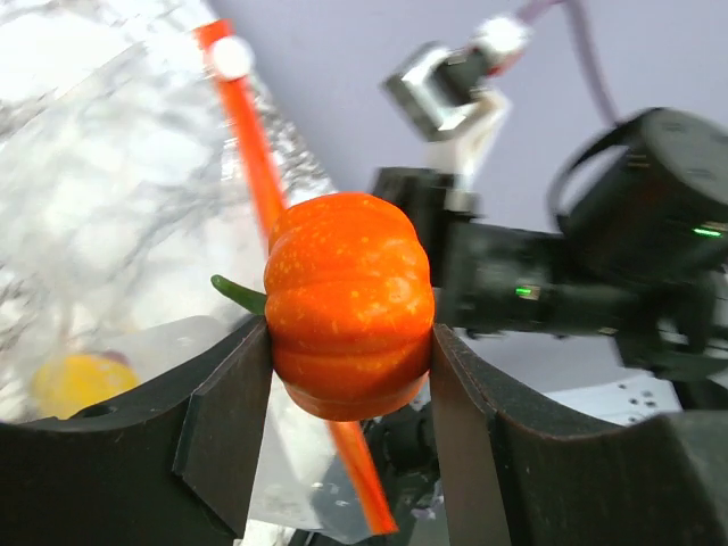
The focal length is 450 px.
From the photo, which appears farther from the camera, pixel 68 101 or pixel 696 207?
pixel 68 101

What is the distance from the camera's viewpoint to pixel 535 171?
64.1cm

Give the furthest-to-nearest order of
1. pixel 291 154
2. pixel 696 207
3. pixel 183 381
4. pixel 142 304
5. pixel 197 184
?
pixel 291 154, pixel 197 184, pixel 142 304, pixel 696 207, pixel 183 381

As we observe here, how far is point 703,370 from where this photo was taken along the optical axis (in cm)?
23.2

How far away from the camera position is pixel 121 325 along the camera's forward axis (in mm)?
394

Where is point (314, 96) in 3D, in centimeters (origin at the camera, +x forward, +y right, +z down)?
(70.4, -8.3, -28.9)

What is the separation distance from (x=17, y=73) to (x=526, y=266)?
483 millimetres

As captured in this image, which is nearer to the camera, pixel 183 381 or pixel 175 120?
pixel 183 381

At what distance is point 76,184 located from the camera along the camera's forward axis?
412 millimetres

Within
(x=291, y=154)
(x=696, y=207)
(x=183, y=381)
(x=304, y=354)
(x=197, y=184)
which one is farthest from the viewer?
(x=291, y=154)

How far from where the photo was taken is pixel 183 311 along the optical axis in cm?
44.7

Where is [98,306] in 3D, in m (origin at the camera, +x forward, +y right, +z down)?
(0.386, -0.235, 0.025)

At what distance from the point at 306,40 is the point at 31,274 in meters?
0.51

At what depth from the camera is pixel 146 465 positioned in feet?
0.21

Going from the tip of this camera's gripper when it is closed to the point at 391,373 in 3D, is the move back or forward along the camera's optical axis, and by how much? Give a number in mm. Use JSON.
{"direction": "back", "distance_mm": 19}

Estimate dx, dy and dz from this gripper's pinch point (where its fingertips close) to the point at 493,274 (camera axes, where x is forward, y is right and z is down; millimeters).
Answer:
(61, 66, -20)

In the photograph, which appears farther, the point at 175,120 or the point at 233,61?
the point at 175,120

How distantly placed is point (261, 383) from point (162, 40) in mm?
599

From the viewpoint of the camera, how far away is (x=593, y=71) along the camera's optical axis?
1.821 feet

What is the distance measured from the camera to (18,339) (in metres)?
0.33

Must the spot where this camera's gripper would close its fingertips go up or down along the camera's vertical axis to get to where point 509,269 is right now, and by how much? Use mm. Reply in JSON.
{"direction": "up", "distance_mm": 23}

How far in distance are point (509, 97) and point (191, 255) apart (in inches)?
18.13

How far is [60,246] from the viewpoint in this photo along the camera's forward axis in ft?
1.25

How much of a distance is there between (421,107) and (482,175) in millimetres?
499

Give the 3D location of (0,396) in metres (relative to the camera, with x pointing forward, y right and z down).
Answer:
(0.313, -0.261, 0.084)

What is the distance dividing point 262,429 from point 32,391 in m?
0.30

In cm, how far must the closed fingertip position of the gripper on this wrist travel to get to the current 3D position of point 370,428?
47.0
